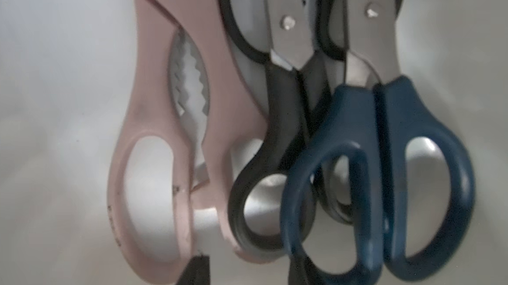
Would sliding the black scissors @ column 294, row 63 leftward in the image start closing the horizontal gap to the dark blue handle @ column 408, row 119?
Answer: No.
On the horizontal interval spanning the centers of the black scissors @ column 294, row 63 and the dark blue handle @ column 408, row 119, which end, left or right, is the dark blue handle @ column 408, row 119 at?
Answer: Right.
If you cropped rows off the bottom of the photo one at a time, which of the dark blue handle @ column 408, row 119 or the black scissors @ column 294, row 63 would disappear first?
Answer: The dark blue handle.
